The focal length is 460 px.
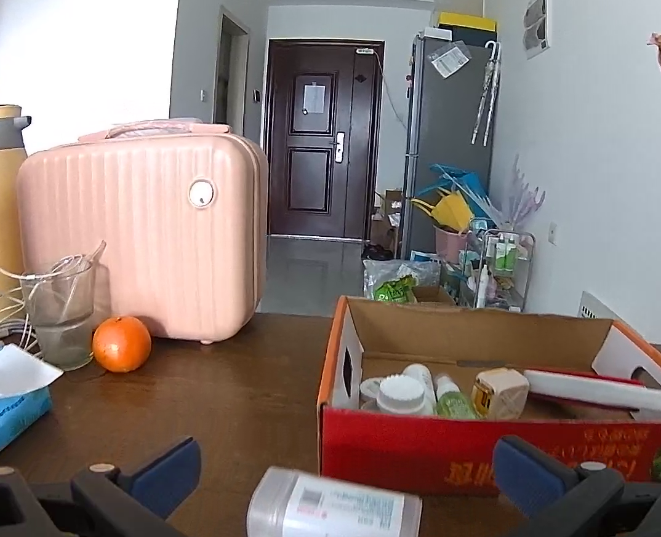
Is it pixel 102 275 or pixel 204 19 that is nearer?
pixel 102 275

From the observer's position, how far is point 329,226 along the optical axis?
4.876 metres

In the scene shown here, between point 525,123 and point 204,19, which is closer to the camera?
point 525,123

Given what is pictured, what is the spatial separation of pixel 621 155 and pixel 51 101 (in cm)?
316.1

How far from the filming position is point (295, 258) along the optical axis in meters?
4.093

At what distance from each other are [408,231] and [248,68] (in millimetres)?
2233

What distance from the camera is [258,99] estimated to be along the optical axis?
4435mm

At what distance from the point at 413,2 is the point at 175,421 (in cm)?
465.6

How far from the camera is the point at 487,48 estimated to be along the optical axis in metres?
2.703

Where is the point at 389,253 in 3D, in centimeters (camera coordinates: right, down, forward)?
(51.5, -13.2, 400.1)

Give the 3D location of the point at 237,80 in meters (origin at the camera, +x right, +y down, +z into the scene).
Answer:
(-0.835, -1.716, 3.870)

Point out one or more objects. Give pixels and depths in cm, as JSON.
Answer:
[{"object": "dark wooden tabletop", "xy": [228, 409], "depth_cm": 39.2}, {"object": "ribbed lid", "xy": [401, 400], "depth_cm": 34.4}, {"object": "white printed label", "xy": [334, 524], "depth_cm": 19.0}]

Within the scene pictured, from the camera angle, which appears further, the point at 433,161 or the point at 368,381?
the point at 433,161

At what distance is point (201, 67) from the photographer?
2935 mm

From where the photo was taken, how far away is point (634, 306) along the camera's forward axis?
1.110m

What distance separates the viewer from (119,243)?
0.477 meters

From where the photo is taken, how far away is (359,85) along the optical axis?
449.2 centimetres

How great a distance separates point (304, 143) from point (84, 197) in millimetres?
4397
